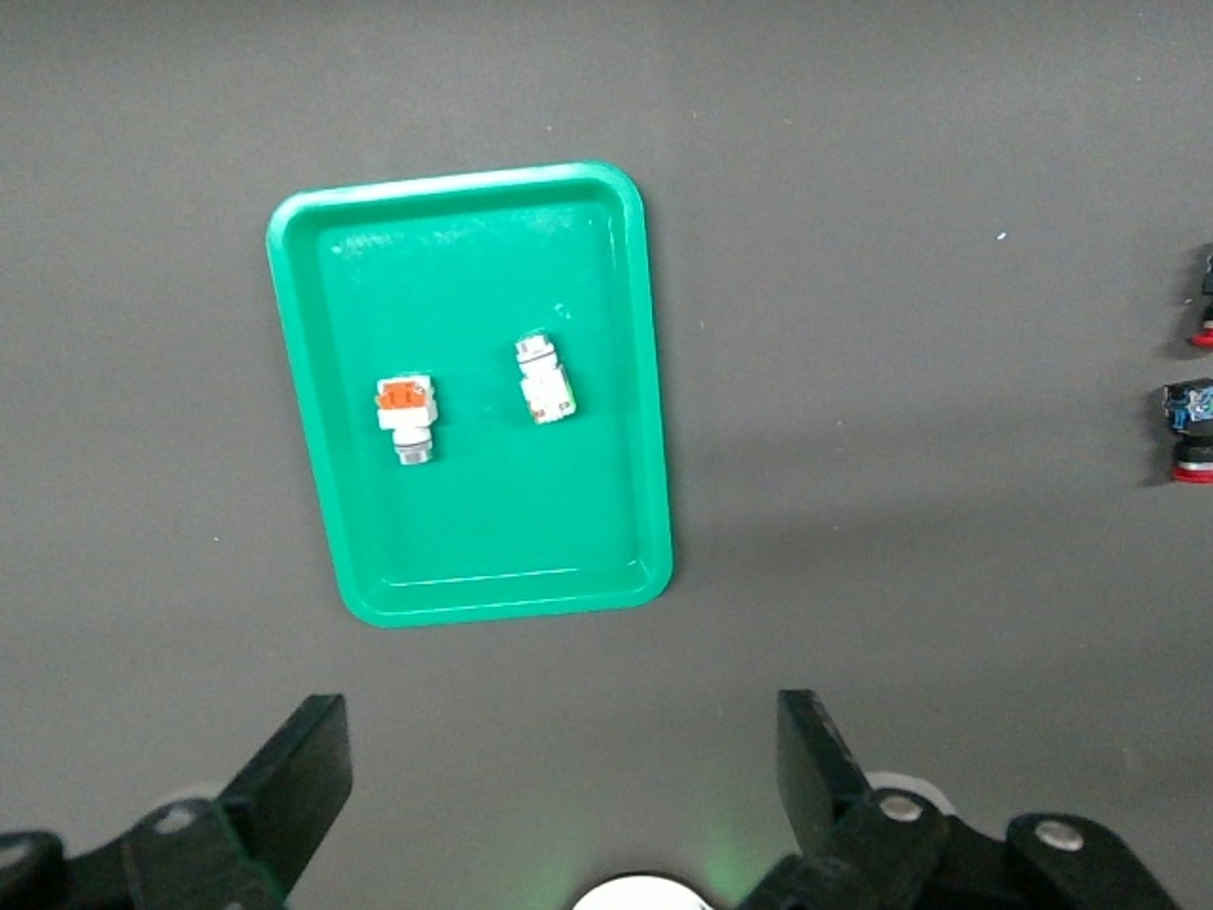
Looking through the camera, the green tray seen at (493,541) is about 59.5 centimeters away.
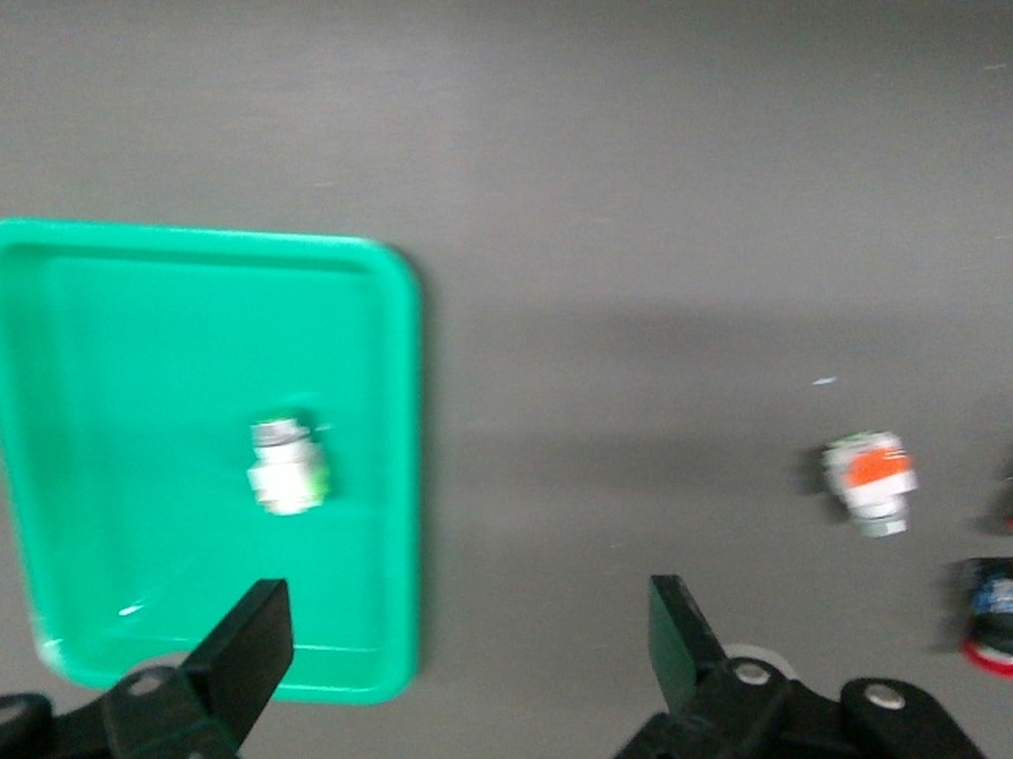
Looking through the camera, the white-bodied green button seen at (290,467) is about 38.2 centimeters away.
